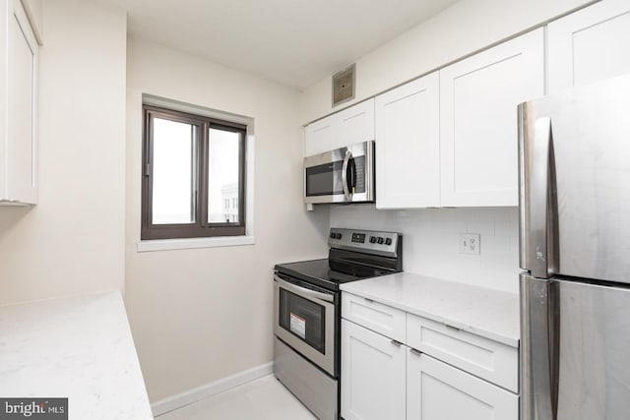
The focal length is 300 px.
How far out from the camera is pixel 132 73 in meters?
1.84

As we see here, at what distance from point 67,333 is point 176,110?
157 centimetres

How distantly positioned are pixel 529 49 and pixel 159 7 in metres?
1.79

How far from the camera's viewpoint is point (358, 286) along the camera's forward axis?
69.4 inches

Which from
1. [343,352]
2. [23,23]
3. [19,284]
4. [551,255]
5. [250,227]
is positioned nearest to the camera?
[551,255]

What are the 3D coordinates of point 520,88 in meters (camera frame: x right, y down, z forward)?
(0.88, -0.52, 1.30)

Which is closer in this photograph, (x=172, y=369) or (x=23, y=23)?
(x=23, y=23)

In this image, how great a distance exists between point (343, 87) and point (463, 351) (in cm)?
179

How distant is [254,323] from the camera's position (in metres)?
2.35

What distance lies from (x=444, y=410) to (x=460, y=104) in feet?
4.64

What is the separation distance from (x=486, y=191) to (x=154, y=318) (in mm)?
2049

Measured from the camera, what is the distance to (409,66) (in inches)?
68.0

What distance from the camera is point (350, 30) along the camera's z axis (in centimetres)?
176

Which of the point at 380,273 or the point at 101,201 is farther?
the point at 380,273

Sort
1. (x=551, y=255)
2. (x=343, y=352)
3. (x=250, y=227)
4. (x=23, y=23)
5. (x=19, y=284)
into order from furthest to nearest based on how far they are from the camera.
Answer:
(x=250, y=227) → (x=343, y=352) → (x=19, y=284) → (x=23, y=23) → (x=551, y=255)

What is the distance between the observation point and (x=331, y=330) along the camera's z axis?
1811 mm

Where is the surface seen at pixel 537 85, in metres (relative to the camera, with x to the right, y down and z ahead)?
(0.92, -0.52, 1.25)

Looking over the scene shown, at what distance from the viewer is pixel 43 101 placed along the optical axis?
55.1 inches

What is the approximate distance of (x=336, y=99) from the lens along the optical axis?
2.22 m

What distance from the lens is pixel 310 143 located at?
99.2 inches

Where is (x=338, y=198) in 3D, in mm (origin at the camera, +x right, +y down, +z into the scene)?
(163, -83, 2127)

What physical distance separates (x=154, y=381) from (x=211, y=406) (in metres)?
0.41

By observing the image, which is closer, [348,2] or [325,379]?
[348,2]
